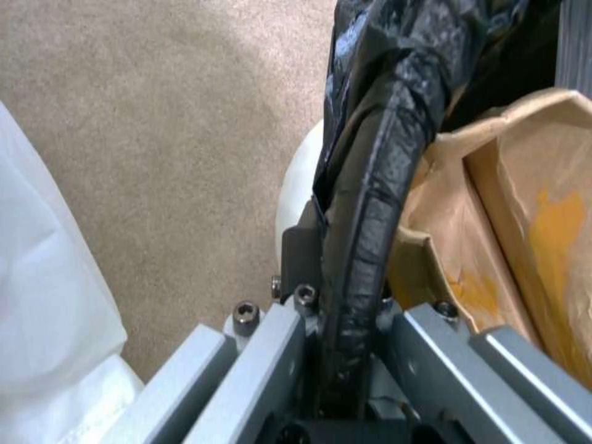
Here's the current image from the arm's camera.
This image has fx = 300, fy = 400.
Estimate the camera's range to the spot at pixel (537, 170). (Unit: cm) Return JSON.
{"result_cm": 10.9}
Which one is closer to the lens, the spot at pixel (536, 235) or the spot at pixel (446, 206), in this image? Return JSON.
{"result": "spot at pixel (536, 235)"}
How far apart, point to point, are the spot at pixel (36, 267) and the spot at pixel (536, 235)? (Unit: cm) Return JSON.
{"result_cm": 19.8}
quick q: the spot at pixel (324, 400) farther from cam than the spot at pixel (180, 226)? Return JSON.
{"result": false}
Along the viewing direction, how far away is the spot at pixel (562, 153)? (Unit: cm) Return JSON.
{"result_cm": 10.1}
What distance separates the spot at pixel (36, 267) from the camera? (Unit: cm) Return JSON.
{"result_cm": 12.1}
